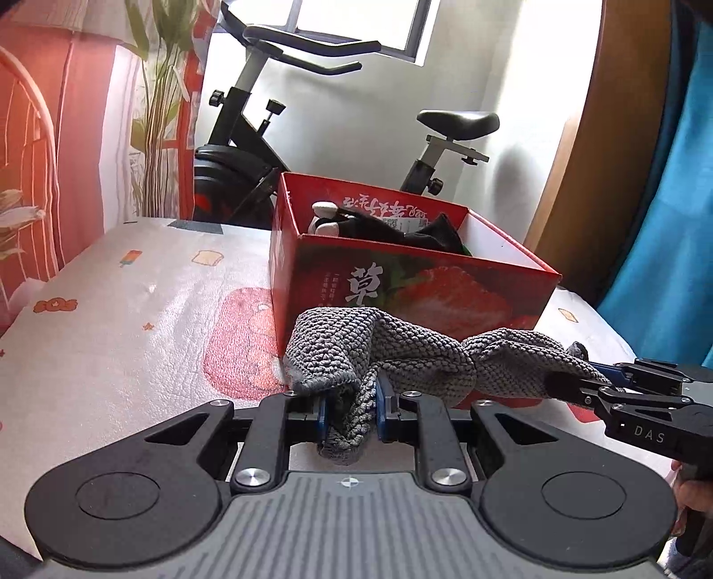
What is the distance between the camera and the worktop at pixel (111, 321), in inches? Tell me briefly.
The range from the camera to the worktop at pixel (111, 321) is 11.3 inches.
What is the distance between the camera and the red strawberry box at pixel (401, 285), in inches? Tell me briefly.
The range from the camera to the red strawberry box at pixel (401, 285) is 11.4 inches.
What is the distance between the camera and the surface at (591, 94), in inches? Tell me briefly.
The range from the camera to the surface at (591, 94) is 20.3 inches.
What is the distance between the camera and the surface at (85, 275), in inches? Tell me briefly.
The range from the camera to the surface at (85, 275) is 13.2 inches.
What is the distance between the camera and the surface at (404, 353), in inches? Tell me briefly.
The range from the camera to the surface at (404, 353) is 6.7 inches.
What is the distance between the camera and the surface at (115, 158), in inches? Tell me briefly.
The range from the camera to the surface at (115, 158) is 16.2 inches.
